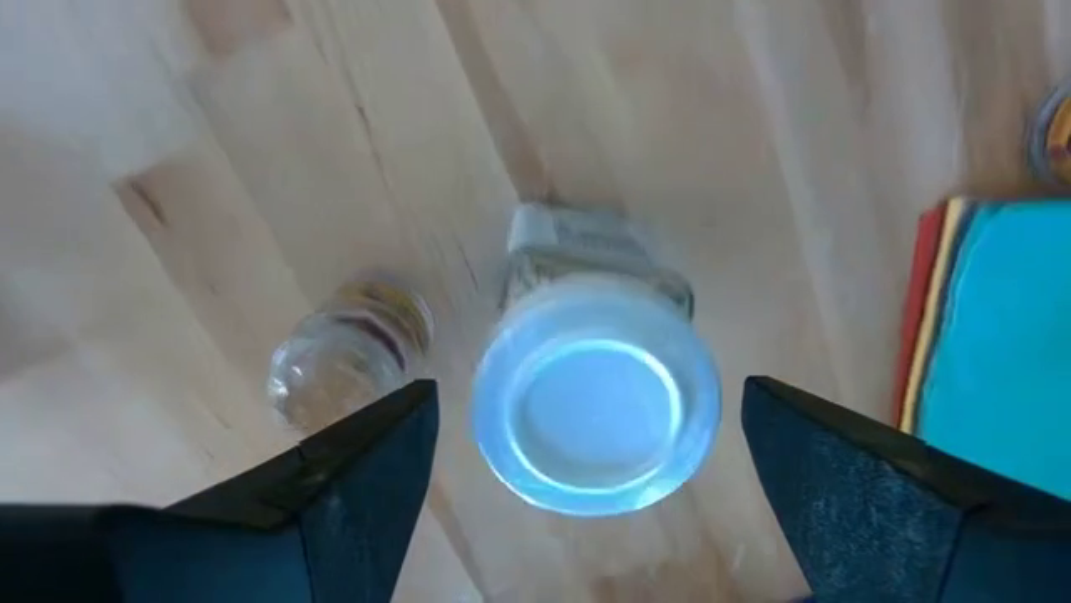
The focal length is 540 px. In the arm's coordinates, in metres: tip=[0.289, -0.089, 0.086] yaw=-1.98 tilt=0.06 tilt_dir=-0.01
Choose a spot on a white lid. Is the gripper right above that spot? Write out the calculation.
White lid: pixel (596, 387)
Where the gripper would land: (589, 400)
Error right in the picture ≈ 0.000 m
Error up in the picture ≈ 0.009 m
Picture right, in the arm's axes = (cos(yaw), sin(yaw)) = (cos(-1.98), sin(-1.98)) = (-0.398, -0.917)
Picture up, in the arm's axes = (-sin(yaw), cos(yaw)) = (0.917, -0.398)
Move = error right · picture right + error up · picture up = 0.000 · (-0.398, -0.917) + 0.009 · (0.917, -0.398) = (0.008, -0.004) m
Target = tip + move = (0.289, -0.089) + (0.008, -0.004) = (0.297, -0.093) m
Distance to move = √(0.008² + (-0.004)²) = 0.009 m
Lined up (within 0.02 m)? 0.009 < 0.02, so yes
